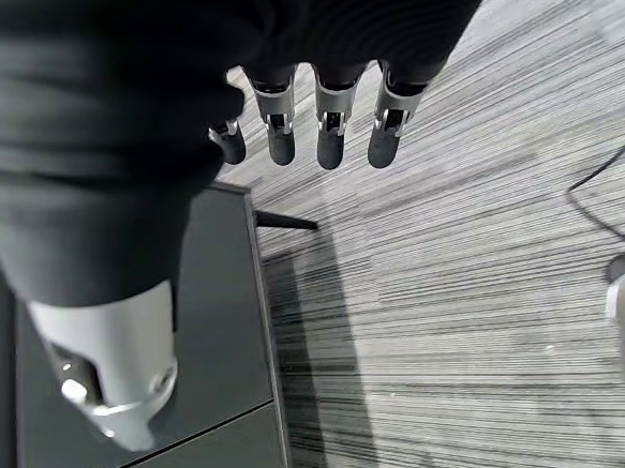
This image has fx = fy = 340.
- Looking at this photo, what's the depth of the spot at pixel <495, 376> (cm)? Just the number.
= 59.1
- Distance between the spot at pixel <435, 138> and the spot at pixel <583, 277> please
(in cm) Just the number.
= 34.4
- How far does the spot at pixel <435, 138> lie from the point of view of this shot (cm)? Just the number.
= 68.3
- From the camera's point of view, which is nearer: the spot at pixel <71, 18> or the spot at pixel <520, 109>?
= spot at pixel <71, 18>
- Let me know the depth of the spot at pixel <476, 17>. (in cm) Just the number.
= 64.6
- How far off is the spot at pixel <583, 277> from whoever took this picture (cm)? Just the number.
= 52.7
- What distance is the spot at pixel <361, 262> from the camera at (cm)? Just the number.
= 77.3
